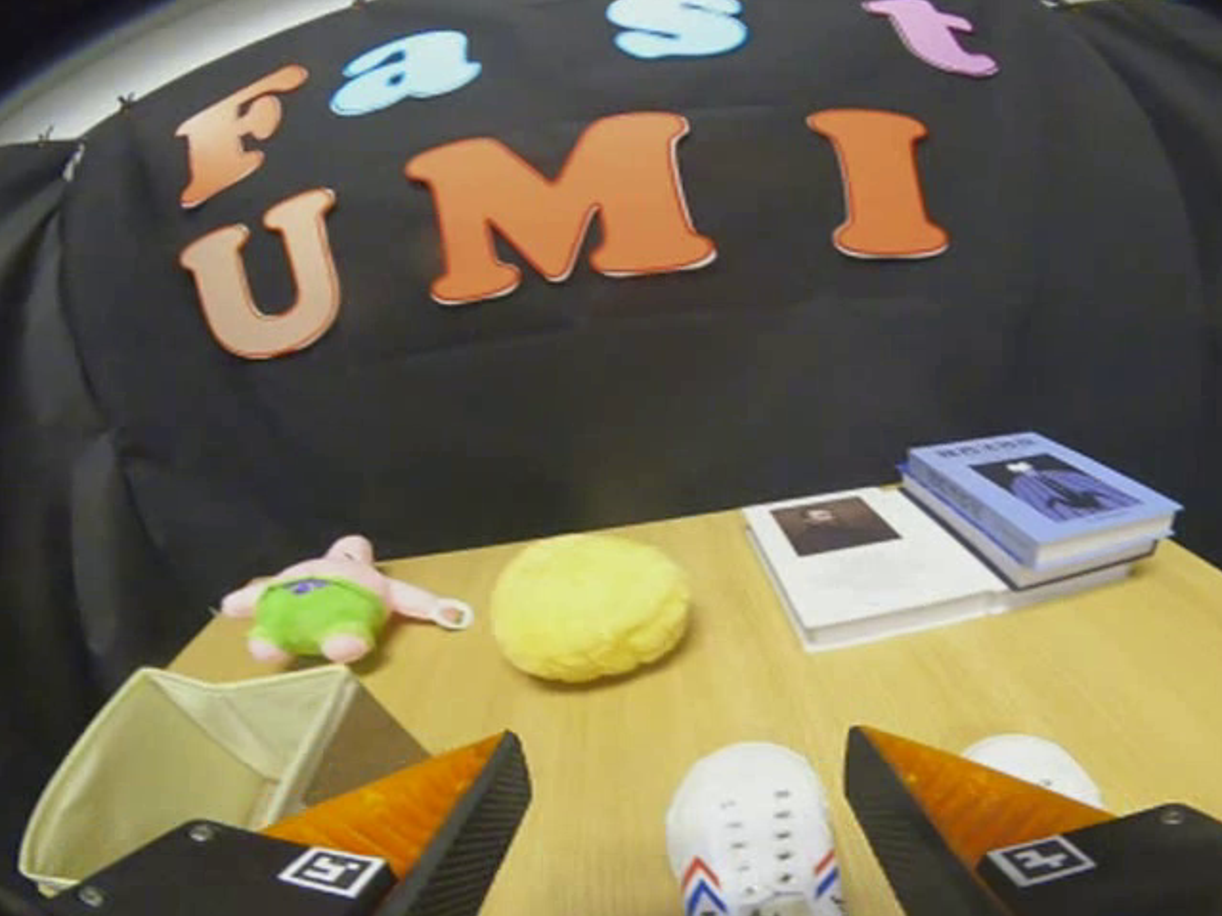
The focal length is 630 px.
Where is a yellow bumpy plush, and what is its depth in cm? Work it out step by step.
Location: (593, 591)
Edges: (492, 609), (687, 609)
Size in the image = 687 − 492 = 195 px
Real size ≈ 15.1 cm
Distance = focal length × real size ÷ size in the image = 630 × 15.1 ÷ 195 = 48.8 cm
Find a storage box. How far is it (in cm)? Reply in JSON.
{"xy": [245, 748], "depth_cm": 34.7}
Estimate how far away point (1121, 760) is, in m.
0.316
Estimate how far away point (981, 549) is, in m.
0.547
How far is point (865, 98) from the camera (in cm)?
59.6
